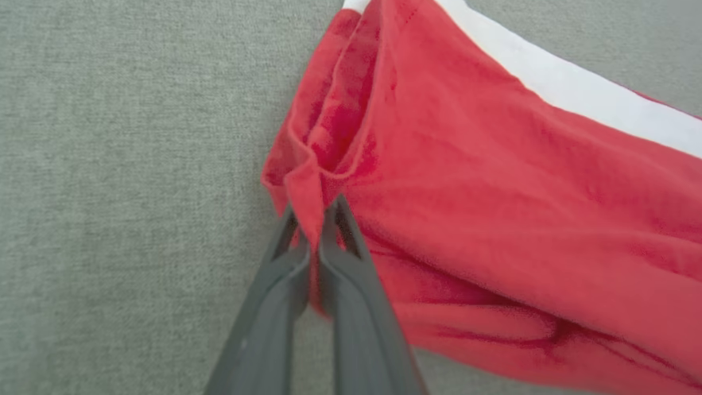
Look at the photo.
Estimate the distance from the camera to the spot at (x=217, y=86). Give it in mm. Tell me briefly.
132 millimeters, roughly.
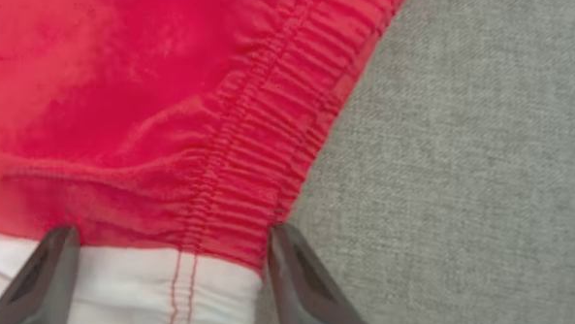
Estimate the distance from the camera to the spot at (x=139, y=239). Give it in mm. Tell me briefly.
102 millimeters, roughly.
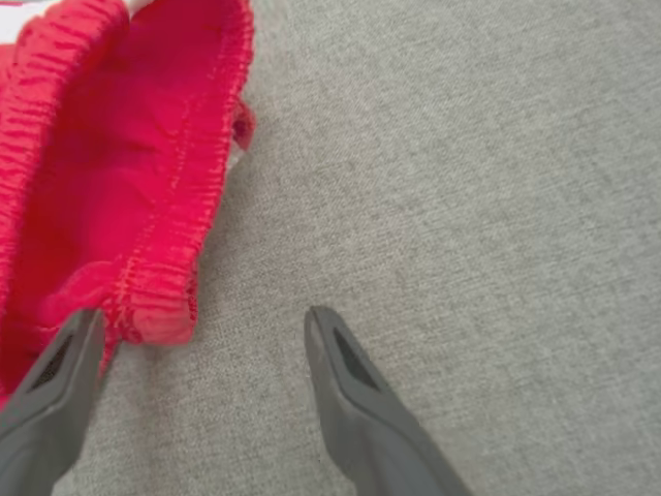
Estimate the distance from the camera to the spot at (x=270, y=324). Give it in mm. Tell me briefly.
132 millimeters, roughly.
